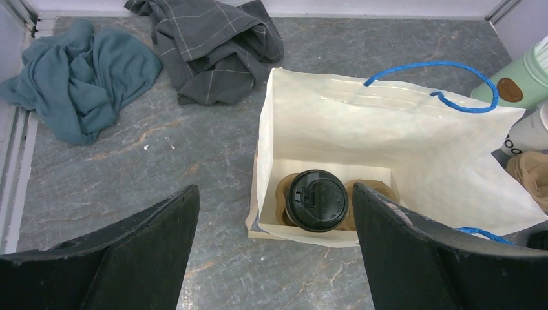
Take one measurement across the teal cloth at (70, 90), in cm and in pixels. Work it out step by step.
Real span ≈ 21.9 cm
Edges: (45, 124), (117, 29)
Span in the image = √((117 − 45)² + (124 − 29)²) = 119 px
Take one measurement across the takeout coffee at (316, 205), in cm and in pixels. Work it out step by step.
Real span ≈ 8.5 cm
Edges: (316, 170), (316, 232)
Span in the image = 232 − 170 = 62 px
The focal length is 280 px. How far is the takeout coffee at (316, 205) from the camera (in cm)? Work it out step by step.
Depth = focal length × real span / span in the image = 280 × 8.5 / 62 = 38.4 cm
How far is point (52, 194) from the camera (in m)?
0.457
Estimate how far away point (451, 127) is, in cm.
34.4
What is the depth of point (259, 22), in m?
0.508
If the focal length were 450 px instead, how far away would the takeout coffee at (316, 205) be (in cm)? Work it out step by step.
Depth = focal length × real span / span in the image = 450 × 8.5 / 62 = 61.7 cm
